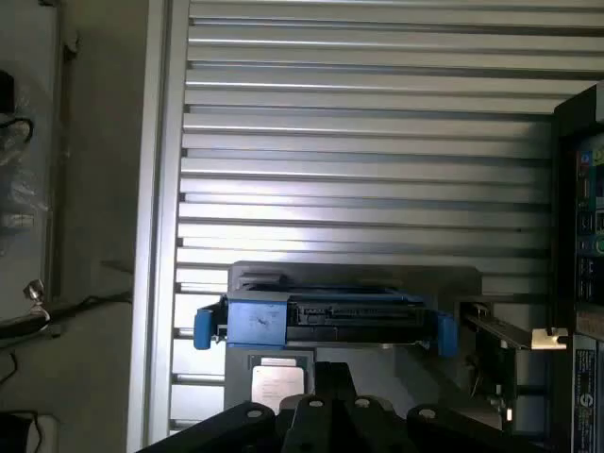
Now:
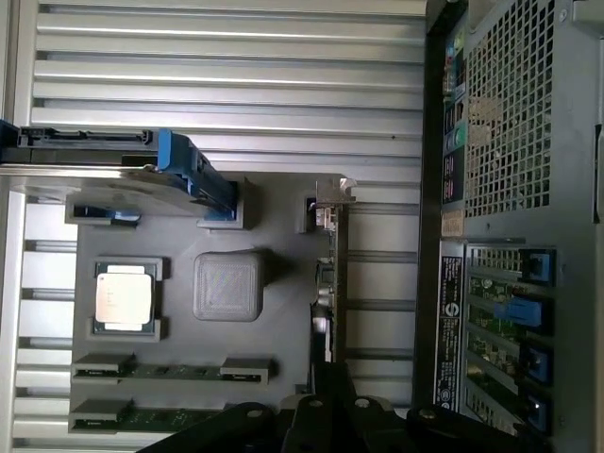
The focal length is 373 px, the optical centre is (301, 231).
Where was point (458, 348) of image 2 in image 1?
[593, 438]
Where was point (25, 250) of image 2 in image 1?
[174, 338]
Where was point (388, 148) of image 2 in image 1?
[515, 241]
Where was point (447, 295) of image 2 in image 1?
[582, 386]
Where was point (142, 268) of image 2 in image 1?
[293, 361]
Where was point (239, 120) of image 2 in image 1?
[374, 214]
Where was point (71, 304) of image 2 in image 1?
[221, 388]
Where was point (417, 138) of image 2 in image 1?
[543, 230]
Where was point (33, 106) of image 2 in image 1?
[178, 200]
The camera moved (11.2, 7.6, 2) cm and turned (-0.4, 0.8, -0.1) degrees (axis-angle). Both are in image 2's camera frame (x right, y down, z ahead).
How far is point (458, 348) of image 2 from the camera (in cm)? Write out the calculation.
Match in image 1: (593, 438)
Lens distortion: small
Corrected for the turn = (593, 438) rotated by (0.4, -0.8, 0.1) degrees = (583, 433)
Parallax in x = 583 - 458 = 125 px
Pixels from centre = 583 - 301 = 282 px
Depth = (focal length * move right - pixels from centre * move ahead) / parallax = (373 * 11.2 - 282 * 2) / 125 = (4177.6 - 564) / 125 = 3613.6 / 125 = 28.9 cm
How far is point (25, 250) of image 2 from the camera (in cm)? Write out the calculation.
Match in image 1: (174, 338)
Lens distortion: small
Corrected for the turn = (174, 338) rotated by (0.4, -0.8, 0.1) degrees = (168, 335)
Parallax in x = 168 - 25 = 143 px
Pixels from centre = 168 - 301 = -133 px
Depth = (focal length * move right - pixels from centre * move ahead) / parallax = (373 * 11.2 - (-133) * 2) / 143 = (4177.6 - (-266)) / 143 = 4443.6 / 143 = 31.1 cm
